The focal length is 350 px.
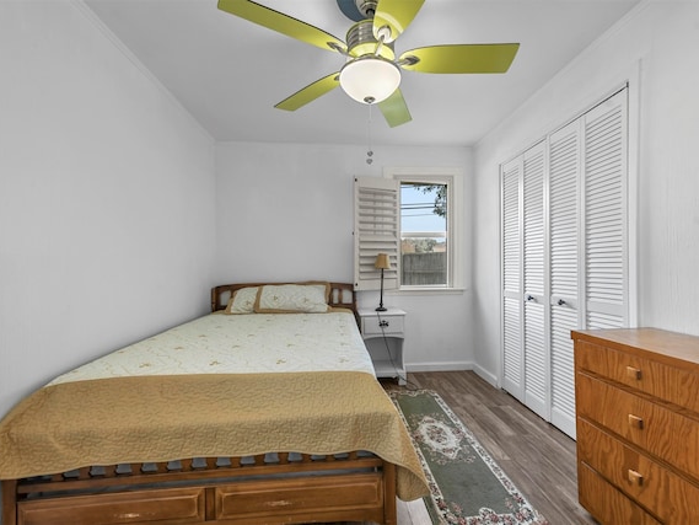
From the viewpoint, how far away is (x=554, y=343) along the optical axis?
8.22ft

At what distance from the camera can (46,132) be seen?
5.29 feet

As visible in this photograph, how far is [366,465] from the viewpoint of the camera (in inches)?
56.2

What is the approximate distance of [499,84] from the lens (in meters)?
2.55

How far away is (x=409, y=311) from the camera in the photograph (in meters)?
3.86

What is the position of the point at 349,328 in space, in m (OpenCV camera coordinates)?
(0.00, 0.48, 2.58)

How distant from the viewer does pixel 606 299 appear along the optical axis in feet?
6.64

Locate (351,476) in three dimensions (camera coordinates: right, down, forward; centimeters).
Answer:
(1, 85, 141)

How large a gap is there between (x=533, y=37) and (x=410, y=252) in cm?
233

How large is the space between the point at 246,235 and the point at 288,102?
76.4 inches

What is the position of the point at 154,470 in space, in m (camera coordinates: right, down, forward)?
(-0.75, 0.79, 1.37)

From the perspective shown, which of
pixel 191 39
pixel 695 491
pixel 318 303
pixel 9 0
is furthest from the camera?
pixel 318 303

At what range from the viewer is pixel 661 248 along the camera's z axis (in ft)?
5.52

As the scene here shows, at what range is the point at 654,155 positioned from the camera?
1722 millimetres

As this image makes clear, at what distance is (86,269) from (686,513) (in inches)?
106

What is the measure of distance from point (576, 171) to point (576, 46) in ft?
2.41

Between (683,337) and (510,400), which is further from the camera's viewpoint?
(510,400)

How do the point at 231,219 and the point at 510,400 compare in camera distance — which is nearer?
the point at 510,400

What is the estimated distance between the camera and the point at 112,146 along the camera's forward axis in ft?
6.85

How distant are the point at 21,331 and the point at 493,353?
3.43 metres

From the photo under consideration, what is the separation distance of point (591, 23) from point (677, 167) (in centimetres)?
93

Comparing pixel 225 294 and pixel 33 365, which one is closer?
pixel 33 365

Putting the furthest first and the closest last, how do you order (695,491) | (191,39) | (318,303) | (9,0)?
(318,303)
(191,39)
(9,0)
(695,491)
